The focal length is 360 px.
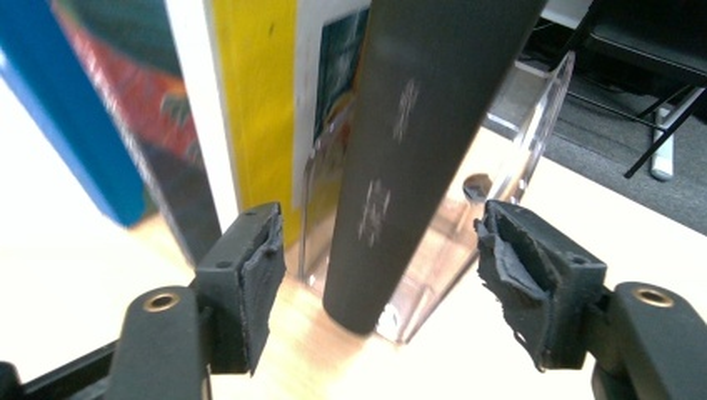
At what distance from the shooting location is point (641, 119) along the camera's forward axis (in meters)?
1.599

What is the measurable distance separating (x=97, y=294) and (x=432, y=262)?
0.223 m

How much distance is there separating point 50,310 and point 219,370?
210 mm

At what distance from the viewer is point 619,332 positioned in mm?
61

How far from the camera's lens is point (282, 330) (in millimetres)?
225

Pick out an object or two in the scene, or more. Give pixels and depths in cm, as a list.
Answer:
- black book (417, 159): 11.9 cm

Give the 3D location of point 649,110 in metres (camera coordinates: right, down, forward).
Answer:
(1.281, -0.385, 1.554)

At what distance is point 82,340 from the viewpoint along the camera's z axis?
206 mm

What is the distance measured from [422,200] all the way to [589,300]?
6.9 centimetres

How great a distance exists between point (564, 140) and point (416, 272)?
1466mm

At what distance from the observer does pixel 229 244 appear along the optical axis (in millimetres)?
77

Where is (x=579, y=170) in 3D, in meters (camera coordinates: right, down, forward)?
(0.848, -0.108, 1.350)

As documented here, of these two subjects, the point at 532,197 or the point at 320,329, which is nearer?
the point at 320,329

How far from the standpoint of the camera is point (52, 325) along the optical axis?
20.9cm

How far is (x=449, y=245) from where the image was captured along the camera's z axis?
28.0 centimetres

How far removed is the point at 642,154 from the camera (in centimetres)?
146.7

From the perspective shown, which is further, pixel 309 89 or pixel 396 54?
pixel 309 89
